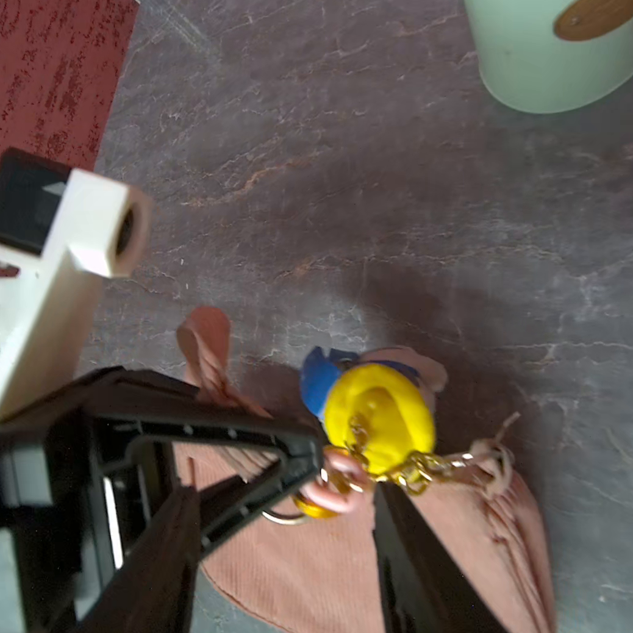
Q: Lining up with the bag at pixel (335, 558) — what's the left/right and up/down move for the gripper, in millimetres? No need to be exact.
A: 37 mm right, 206 mm down
Q: By how much should the gripper move forward to bring its tips level with the bag at pixel (335, 558), in millimetres? No need to be exact.
A: About 113 mm
